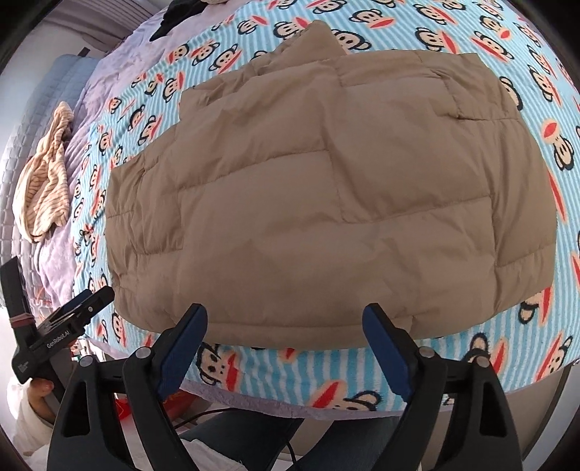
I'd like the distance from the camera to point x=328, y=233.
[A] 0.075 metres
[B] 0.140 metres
B
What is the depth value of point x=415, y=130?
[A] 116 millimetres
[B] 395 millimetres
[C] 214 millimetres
A
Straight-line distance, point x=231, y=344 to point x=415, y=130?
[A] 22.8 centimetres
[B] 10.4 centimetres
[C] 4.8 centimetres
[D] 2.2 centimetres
A
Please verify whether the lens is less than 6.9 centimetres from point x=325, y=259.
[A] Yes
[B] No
B
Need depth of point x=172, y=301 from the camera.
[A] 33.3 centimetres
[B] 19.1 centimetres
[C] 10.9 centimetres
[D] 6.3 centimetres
B
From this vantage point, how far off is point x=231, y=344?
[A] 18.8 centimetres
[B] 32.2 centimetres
A
